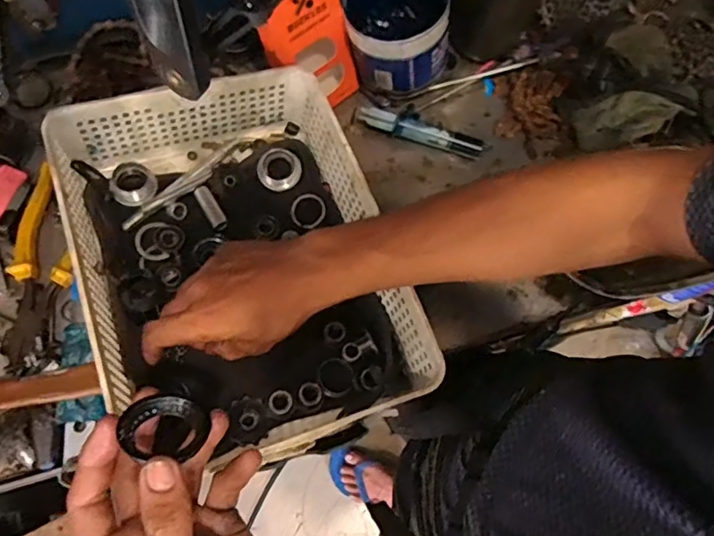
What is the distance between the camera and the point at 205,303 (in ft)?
1.365

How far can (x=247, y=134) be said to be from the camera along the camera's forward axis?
0.586 metres

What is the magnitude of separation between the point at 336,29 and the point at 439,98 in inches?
5.68

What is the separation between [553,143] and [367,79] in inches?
8.43

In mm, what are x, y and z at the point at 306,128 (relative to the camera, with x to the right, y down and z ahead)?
(-53, -144, 584)

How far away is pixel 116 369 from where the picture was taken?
1.488 ft

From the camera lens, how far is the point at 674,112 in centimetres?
59.8

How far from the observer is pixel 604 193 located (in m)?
0.359

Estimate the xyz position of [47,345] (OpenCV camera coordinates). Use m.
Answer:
(-0.280, 0.070, 0.503)

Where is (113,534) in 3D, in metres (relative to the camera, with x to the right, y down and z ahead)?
(-0.135, 0.148, 0.310)

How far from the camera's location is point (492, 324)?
56.4 cm

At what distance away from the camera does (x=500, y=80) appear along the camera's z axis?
2.080 feet

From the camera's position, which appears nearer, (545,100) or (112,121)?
(112,121)

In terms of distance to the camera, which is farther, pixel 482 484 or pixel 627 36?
pixel 627 36

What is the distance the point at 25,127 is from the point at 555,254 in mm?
532

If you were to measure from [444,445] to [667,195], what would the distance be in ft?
0.867

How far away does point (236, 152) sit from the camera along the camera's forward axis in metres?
0.580

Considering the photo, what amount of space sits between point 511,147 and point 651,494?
433mm

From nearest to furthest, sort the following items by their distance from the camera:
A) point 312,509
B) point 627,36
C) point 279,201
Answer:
point 279,201 → point 627,36 → point 312,509

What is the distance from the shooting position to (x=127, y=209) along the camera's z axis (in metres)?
0.531

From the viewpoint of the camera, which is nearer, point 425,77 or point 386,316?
point 386,316

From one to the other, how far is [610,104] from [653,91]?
0.043 m

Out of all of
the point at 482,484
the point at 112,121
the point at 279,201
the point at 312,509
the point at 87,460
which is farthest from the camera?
the point at 312,509
